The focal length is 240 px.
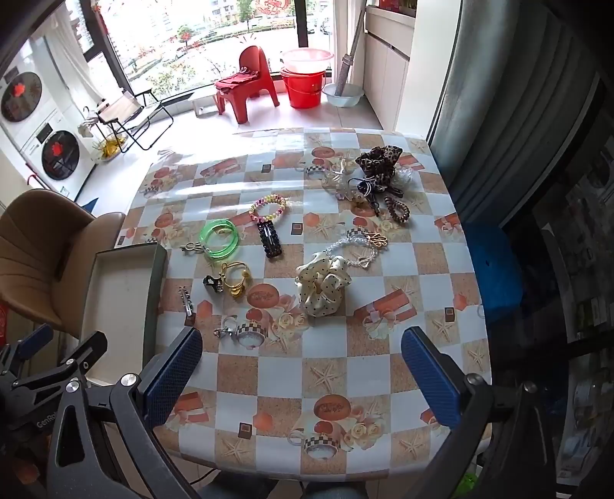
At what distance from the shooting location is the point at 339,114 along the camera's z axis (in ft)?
4.921

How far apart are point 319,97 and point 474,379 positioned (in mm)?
1964

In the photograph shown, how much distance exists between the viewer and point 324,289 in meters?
0.340

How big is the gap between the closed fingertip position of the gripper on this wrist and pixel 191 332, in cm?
6.1

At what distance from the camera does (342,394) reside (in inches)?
11.79

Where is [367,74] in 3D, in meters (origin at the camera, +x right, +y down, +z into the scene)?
(0.502, -1.418, 1.310)

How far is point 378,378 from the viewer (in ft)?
0.999

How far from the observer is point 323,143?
51.0 centimetres

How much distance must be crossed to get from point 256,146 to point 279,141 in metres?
0.059

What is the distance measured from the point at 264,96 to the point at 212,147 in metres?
1.659

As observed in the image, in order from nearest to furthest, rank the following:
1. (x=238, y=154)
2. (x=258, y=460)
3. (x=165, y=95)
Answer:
(x=258, y=460) → (x=238, y=154) → (x=165, y=95)

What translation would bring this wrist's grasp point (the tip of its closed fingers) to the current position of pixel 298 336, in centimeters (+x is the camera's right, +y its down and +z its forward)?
(-0.5, 7.4, 21.3)

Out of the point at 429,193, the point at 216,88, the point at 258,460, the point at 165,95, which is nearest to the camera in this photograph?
the point at 258,460

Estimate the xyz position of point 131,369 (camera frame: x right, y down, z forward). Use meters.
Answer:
(-0.316, 0.199, 0.320)

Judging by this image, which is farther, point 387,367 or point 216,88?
point 216,88

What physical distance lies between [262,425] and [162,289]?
11.66 inches

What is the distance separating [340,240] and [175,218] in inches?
13.81

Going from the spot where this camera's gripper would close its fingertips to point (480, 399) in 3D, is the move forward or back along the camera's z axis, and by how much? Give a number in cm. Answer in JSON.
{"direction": "back", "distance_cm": 7.8}

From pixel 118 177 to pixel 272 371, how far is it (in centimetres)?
208.2

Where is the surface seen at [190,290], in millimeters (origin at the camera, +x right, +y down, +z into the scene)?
(-197, 50, 386)

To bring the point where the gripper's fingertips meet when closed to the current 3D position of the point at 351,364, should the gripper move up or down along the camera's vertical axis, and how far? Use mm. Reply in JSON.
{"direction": "down", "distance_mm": 114}

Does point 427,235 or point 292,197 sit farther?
point 292,197

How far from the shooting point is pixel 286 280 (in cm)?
38.2

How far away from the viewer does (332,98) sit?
1.489 m

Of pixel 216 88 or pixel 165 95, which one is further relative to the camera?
pixel 165 95

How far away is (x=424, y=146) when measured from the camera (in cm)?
50.1

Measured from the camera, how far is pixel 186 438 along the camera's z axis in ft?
0.874
